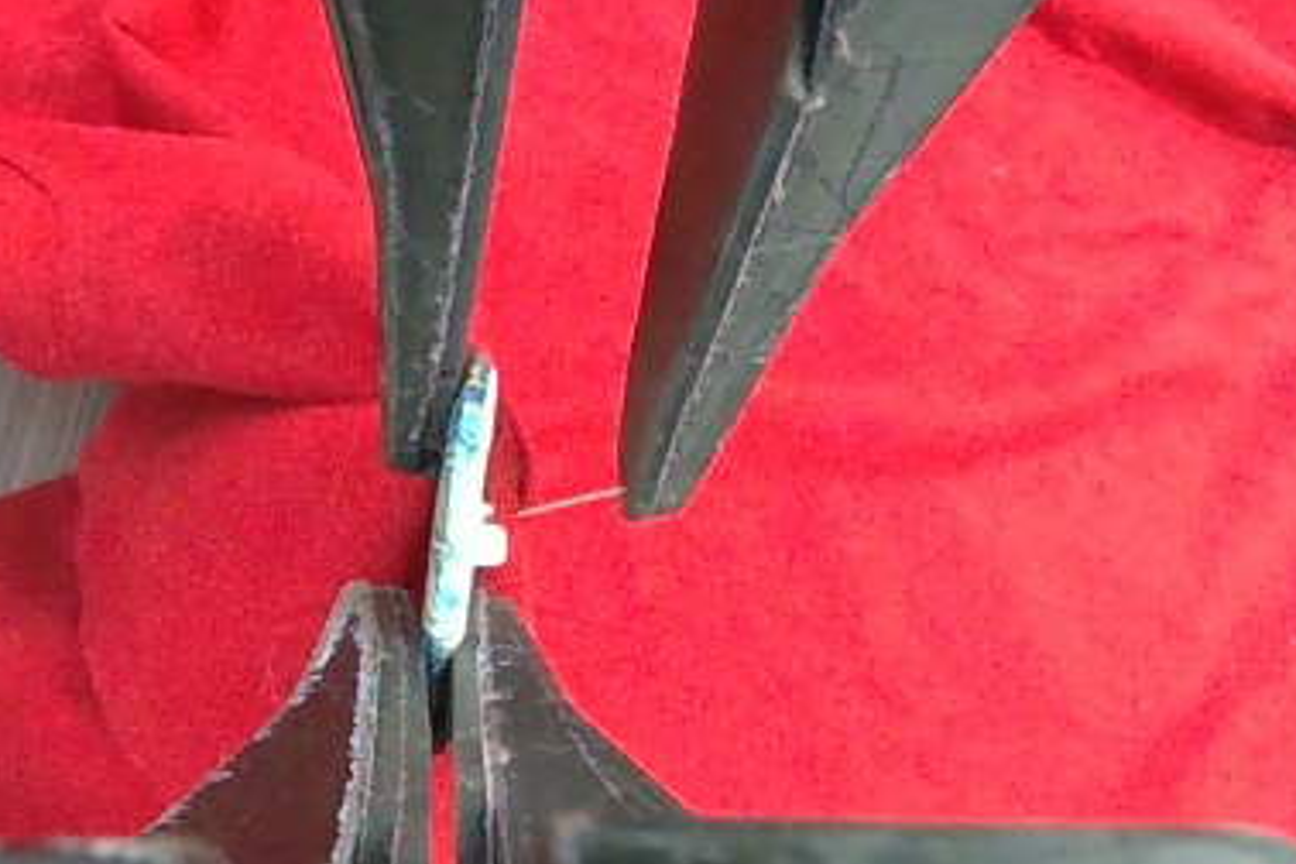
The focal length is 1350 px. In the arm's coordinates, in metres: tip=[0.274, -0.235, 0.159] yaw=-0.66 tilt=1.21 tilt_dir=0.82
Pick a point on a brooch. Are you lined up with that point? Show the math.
Brooch: pixel (464, 529)
Spot straight below the gripper: (436, 624)
Offset right in the image ≈ -0.003 m
Offset up in the image ≈ 0.005 m
Image right, in the arm's axes = (cos(yaw), sin(yaw)) = (cos(-0.66), sin(-0.66)) = (0.790, -0.613)
Image up, in the arm's axes = (-sin(yaw), cos(yaw)) = (0.613, 0.790)
Move = offset right × image right + offset up × image up = -0.003 × (0.790, -0.613) + 0.005 × (0.613, 0.790) = (0.001, 0.006) m
New position = tip + move = (0.274, -0.235) + (0.001, 0.006) = (0.275, -0.229) m
Length of the move = √(0.001² + 0.006²) = 0.006 m
Lined up (within 0.02 m)? 0.006 < 0.02, so yes
